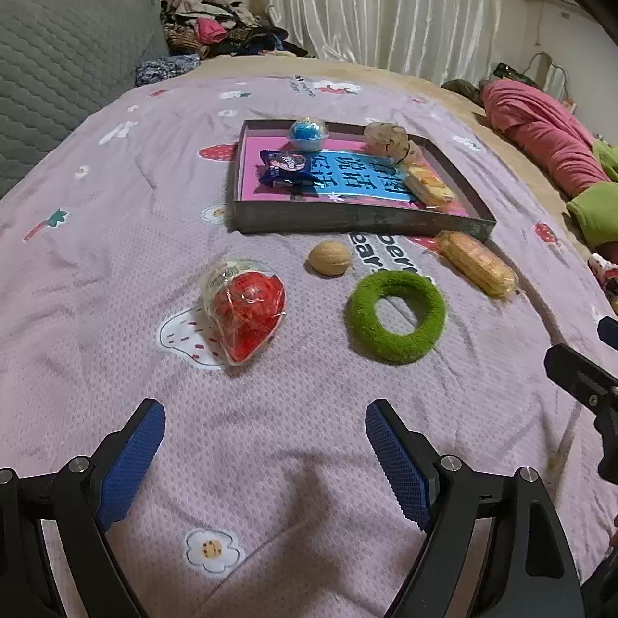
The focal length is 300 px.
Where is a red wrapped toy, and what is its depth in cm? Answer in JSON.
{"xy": [246, 308], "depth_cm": 17.3}
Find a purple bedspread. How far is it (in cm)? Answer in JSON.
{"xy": [81, 291], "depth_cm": 22.4}
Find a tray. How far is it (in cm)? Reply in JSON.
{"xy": [359, 219], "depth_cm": 27.1}
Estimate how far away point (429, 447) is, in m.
0.08
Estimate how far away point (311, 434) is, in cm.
16.5
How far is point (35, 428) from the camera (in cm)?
15.2
